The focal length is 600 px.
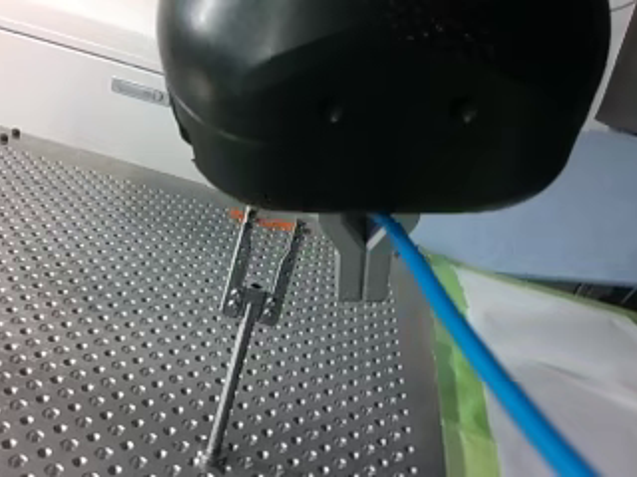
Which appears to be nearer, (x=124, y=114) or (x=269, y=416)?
(x=269, y=416)

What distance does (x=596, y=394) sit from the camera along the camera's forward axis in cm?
59.1

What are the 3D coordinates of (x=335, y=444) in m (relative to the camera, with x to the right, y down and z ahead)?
(0.011, 0.139, 0.405)

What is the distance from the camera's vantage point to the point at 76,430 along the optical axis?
1.167ft

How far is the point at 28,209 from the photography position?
59.2cm

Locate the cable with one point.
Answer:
[484, 378]

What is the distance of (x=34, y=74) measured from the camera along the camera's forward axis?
119.3 cm

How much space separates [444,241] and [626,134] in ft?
1.98

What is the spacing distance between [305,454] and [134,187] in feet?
1.41

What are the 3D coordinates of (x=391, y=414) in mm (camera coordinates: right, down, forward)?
(55, 133, 452)

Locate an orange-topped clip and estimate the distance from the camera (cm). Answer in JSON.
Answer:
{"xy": [253, 299], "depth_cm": 32.1}

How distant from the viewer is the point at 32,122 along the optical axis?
1.23 metres

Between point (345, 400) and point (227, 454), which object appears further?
point (345, 400)

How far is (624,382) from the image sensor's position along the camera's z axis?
641 millimetres

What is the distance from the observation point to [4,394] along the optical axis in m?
0.37

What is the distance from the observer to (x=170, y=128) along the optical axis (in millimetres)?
1222

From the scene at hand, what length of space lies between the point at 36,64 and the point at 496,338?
1.02 m

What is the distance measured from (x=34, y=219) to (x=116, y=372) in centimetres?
23.7
